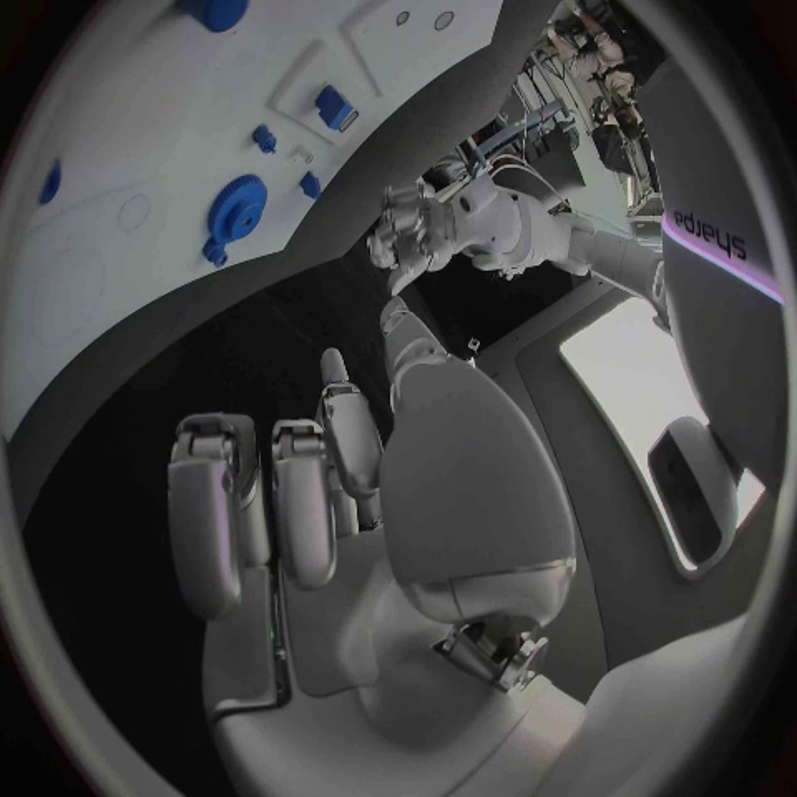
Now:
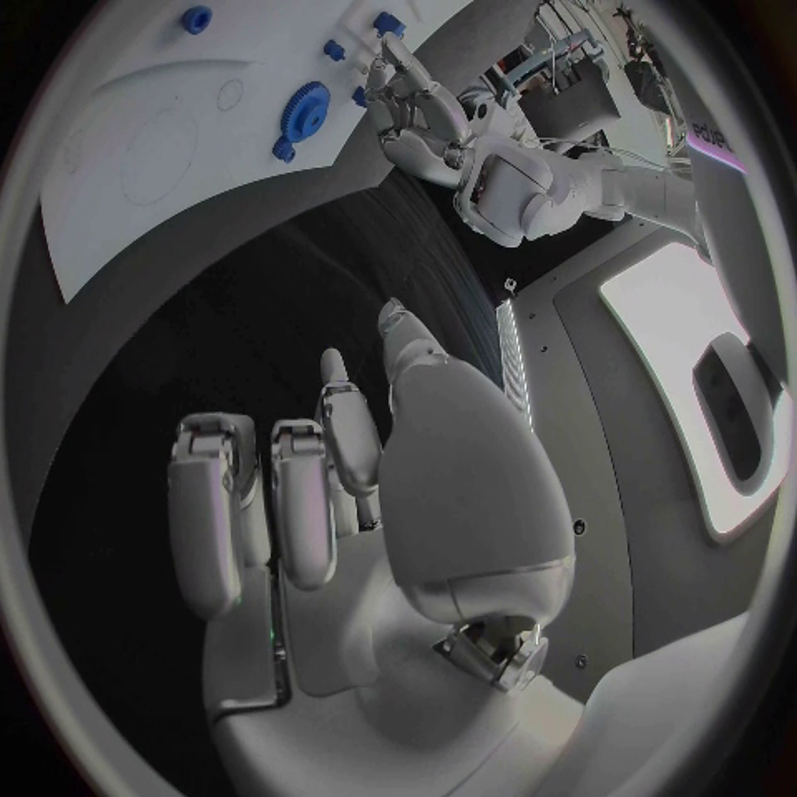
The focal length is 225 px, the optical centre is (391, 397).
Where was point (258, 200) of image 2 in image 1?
[196, 296]
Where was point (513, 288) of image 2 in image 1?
[477, 347]
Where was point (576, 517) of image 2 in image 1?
hidden
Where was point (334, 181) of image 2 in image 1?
[289, 261]
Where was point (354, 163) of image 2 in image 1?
[311, 242]
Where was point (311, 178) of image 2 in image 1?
[260, 264]
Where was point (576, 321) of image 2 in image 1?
[538, 379]
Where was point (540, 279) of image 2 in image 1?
[502, 339]
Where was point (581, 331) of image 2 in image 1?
[543, 389]
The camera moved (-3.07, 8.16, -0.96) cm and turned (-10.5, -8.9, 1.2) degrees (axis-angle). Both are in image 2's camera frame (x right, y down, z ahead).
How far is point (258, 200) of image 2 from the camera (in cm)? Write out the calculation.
Same point in image 1: (196, 296)
Lens distortion: too large to triangulate
Depth ≈ 23.2 cm
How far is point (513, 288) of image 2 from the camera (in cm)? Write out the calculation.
Same point in image 1: (477, 347)
Lens distortion: too large to triangulate
Depth ≈ 281.3 cm
